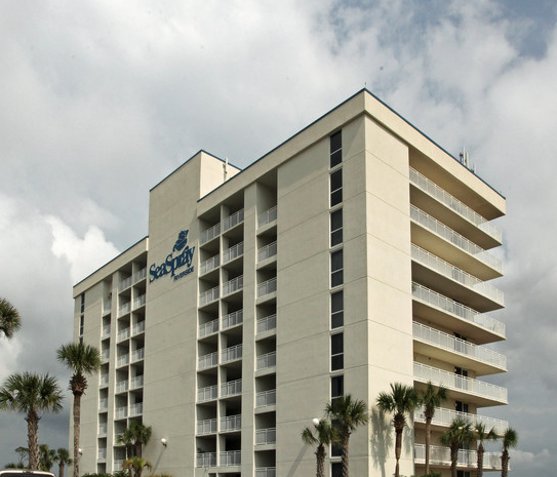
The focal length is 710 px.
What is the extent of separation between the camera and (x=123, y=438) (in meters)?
57.0

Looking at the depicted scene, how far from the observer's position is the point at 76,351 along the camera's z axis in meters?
44.0

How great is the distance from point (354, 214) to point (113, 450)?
3593 cm

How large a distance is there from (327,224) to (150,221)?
81.8 ft

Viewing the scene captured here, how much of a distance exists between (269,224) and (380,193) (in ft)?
29.7

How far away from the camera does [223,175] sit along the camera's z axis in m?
57.2

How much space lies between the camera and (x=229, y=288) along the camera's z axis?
163 ft

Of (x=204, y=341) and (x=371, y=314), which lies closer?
(x=371, y=314)

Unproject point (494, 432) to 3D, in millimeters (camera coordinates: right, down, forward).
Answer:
(13978, 12524, 45914)

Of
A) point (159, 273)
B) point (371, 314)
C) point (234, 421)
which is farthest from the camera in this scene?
point (159, 273)

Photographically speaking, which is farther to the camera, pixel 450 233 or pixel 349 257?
pixel 450 233

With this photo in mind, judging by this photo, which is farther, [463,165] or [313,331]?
[463,165]

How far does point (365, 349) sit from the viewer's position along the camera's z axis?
121ft

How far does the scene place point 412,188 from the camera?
44428mm

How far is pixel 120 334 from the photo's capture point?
6533 cm

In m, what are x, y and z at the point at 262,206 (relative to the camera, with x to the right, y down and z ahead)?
(-1.11, -2.14, 48.25)

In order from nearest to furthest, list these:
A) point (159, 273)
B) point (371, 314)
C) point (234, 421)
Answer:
point (371, 314) < point (234, 421) < point (159, 273)

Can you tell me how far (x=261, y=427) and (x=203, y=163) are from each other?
71.4 feet

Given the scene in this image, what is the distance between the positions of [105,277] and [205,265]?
2121 cm

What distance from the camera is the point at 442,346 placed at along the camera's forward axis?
4379cm

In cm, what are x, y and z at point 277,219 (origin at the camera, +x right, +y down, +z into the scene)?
(-6, -124, 4583)

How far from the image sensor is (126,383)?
206 feet

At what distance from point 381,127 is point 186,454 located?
26477 mm
